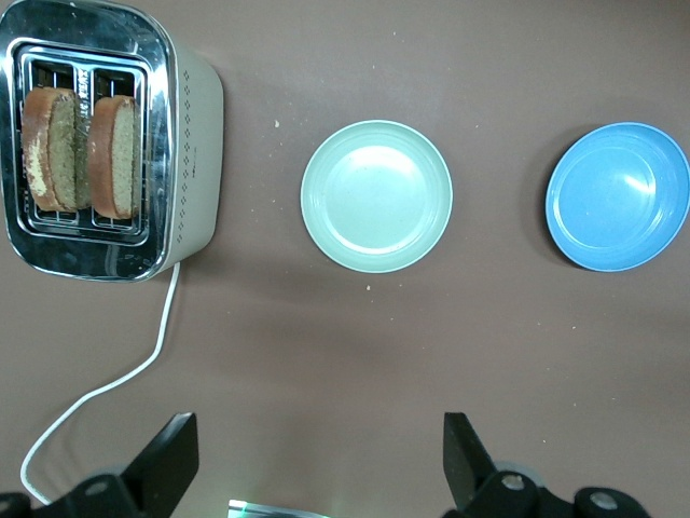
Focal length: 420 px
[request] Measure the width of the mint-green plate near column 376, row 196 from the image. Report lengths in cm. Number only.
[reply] 19.9
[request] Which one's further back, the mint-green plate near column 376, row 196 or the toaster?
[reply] mint-green plate
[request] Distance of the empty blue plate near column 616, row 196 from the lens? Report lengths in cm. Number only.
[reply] 56.9
